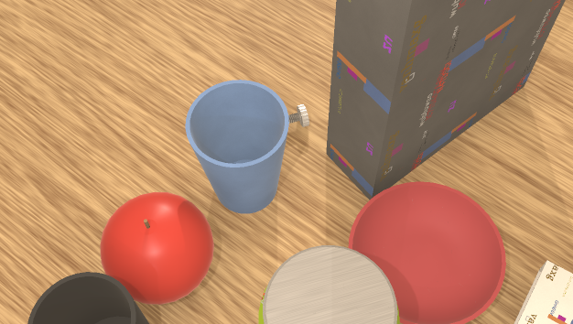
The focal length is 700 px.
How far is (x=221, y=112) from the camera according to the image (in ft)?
1.728

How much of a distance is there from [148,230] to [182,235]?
2.3 centimetres

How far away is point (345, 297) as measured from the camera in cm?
41.3

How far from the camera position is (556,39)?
0.645 metres

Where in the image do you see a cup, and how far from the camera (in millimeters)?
(239, 137), 559 millimeters

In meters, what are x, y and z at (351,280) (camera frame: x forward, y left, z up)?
(0.418, -0.039, -0.071)

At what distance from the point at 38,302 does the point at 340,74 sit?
244 mm

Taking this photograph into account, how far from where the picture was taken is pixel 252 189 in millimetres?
516

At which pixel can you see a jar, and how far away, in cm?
(329, 308), 41.0 cm

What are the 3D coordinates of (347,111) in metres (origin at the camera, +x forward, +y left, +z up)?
(0.503, -0.044, 0.037)

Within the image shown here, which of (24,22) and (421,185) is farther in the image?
(24,22)

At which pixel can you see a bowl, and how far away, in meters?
(432,253), 0.541 meters

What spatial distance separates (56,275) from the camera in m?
0.542

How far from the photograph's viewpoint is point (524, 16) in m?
0.486

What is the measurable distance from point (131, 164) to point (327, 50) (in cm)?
20.5

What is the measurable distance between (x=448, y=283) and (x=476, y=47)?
18.0 centimetres

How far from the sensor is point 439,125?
54.0 cm

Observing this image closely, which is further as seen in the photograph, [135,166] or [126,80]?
[126,80]

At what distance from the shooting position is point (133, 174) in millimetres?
583
